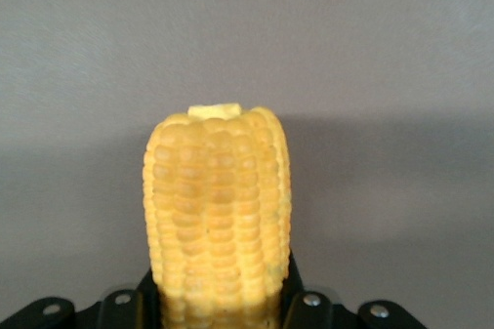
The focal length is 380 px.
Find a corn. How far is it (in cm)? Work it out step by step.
Position in the image: (216, 161)
Edges: (147, 234), (289, 234)
Span in pixels = 289 − 147 = 142 px
Physical span ≈ 4.4 cm
Depth = focal length × physical span / span in pixels = 380 × 4.4 / 142 = 11.8 cm
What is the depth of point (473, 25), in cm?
16.1
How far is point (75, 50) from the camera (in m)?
0.17
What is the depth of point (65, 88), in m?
0.17
